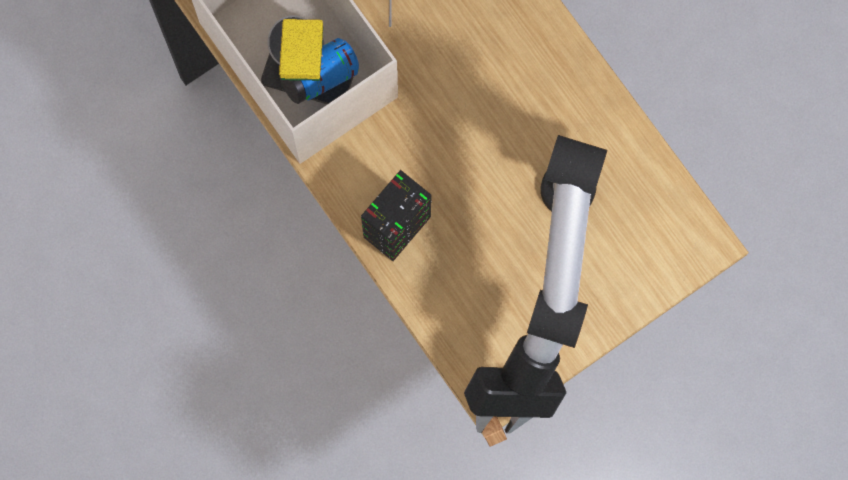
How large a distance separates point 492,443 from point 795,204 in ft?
4.535

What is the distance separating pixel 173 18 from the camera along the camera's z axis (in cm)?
414.3

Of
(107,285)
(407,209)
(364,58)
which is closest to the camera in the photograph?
(407,209)

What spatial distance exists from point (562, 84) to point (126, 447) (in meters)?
1.341

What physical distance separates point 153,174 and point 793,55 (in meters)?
1.377

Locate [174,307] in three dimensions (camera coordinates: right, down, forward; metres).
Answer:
(-0.517, 0.140, 4.472)

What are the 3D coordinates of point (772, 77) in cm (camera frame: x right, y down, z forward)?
(73.9, -34.4, 457.2)

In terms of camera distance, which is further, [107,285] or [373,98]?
[107,285]

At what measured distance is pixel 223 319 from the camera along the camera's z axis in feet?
14.657

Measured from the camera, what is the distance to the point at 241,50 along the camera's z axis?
3.635 metres

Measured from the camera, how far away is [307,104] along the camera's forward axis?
3617 millimetres

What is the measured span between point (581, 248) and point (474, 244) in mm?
439

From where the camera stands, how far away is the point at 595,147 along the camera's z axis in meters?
3.113

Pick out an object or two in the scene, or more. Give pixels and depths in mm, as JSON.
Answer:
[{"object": "cube", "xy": [494, 432], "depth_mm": 3359}, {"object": "sponge", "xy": [301, 49], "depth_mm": 3450}]

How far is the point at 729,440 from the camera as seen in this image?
174.07 inches

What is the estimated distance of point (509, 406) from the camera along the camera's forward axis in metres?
3.296

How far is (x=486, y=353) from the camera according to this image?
353.9 cm

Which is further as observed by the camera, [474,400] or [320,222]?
[320,222]
